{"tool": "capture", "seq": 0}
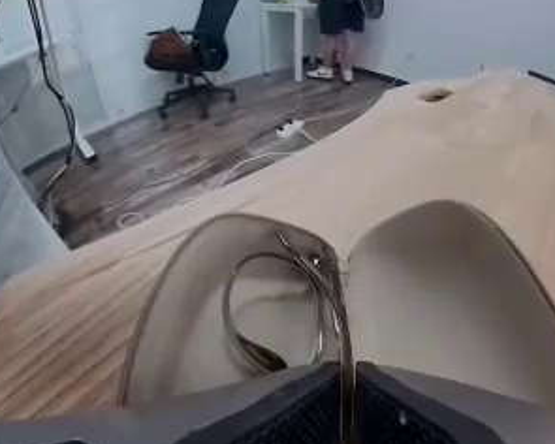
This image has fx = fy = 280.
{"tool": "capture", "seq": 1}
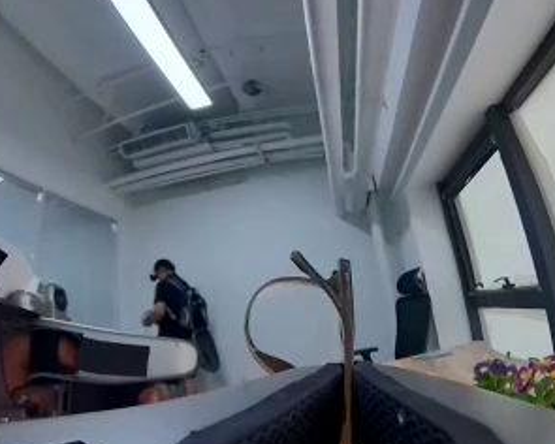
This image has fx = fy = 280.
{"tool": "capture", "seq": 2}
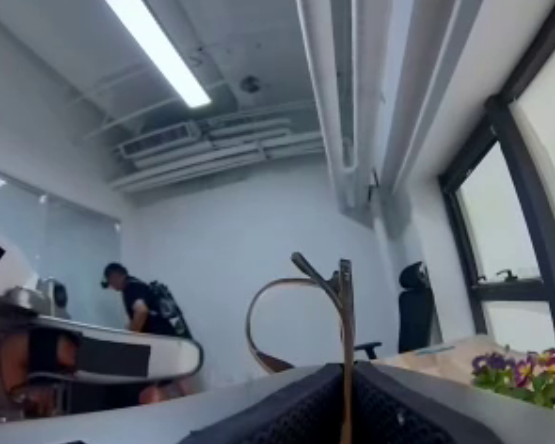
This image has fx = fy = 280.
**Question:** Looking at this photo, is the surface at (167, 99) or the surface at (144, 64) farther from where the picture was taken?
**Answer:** the surface at (167, 99)

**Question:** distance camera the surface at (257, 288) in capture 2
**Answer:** 122.2 inches

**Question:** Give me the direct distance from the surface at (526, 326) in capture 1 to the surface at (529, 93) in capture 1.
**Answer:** 44.2 inches

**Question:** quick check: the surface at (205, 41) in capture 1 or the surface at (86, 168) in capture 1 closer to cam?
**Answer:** the surface at (205, 41) in capture 1

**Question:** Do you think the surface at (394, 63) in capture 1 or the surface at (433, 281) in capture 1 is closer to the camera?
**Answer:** the surface at (394, 63) in capture 1

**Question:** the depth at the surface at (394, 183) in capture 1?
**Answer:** 92.8 inches

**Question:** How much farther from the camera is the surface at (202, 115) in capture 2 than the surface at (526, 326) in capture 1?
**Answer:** 91.5 inches

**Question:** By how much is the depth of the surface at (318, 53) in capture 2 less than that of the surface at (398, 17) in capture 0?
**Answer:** 47.1 inches

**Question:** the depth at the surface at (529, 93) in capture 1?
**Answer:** 31.9 inches

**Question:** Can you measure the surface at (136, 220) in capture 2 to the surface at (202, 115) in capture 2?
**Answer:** 64.3 inches

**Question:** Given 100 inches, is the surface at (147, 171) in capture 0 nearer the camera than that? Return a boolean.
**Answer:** true

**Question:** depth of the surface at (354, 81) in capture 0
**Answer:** 107.4 inches

